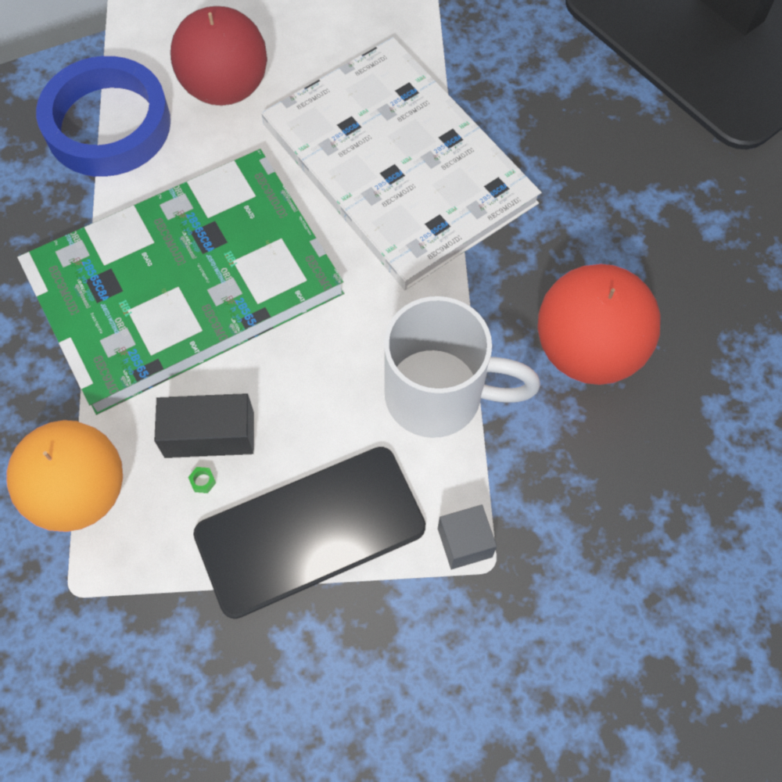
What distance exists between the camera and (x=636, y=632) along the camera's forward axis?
2.141 ft

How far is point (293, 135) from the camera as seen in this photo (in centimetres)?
79.1

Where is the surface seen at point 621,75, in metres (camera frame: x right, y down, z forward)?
(0.193, -0.264, 0.837)

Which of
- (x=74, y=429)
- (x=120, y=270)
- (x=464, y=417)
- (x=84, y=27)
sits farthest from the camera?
(x=84, y=27)

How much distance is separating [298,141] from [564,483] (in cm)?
33.9

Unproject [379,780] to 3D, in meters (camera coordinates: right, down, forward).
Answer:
(-0.007, 0.240, 0.616)

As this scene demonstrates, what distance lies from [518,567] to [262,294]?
0.877ft

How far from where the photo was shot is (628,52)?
83.4 centimetres

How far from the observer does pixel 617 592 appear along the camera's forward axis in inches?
26.11

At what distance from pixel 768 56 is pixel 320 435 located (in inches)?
19.50

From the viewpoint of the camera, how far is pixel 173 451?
0.69 m

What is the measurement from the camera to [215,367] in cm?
72.7

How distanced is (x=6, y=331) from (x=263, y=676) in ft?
1.05

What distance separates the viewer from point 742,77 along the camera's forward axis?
2.702 ft

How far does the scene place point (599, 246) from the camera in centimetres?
77.0

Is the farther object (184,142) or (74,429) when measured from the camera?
(184,142)
